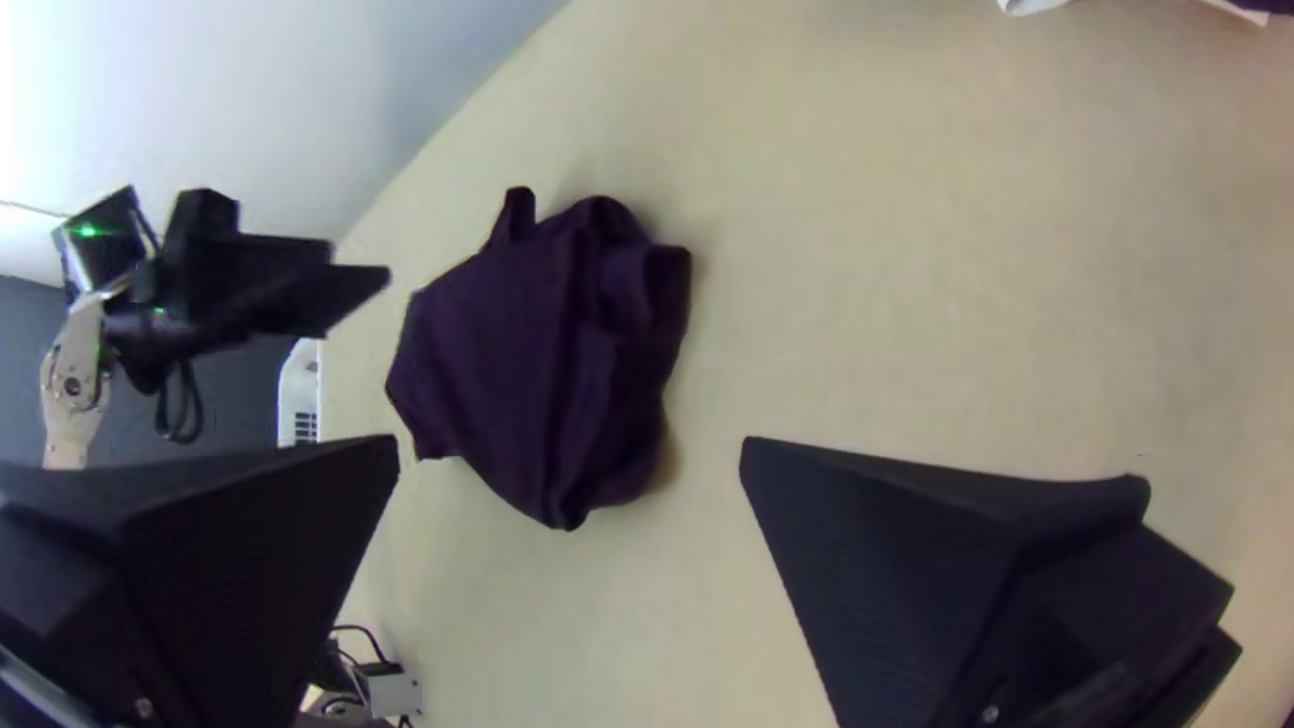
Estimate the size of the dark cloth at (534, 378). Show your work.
Physical span ≈ 21.2 cm
Opposite edges: (500, 495), (586, 200)
Span in the image = sqrt((586 - 500)^2 + (495 - 200)^2) = 307 px
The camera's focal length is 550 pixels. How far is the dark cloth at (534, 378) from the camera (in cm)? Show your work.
Distance from the camera = focal length * physical span / span in the image = 550 * 21.2 / 307 = 38.0 cm
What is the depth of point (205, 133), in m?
0.751
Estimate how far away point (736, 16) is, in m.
0.324
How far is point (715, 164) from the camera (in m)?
0.327
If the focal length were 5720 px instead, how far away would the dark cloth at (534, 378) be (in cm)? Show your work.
Distance from the camera = focal length * physical span / span in the image = 5720 * 21.2 / 307 = 395.0 cm
